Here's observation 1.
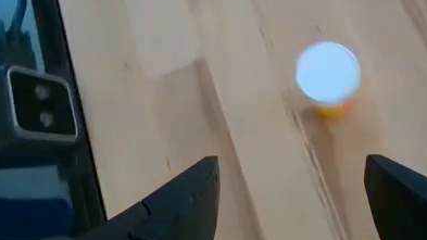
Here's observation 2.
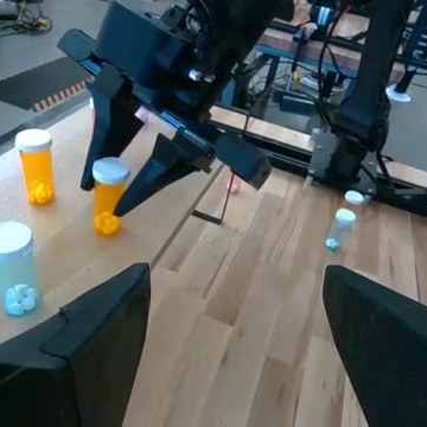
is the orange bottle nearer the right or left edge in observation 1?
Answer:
right
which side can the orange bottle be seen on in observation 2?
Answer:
left
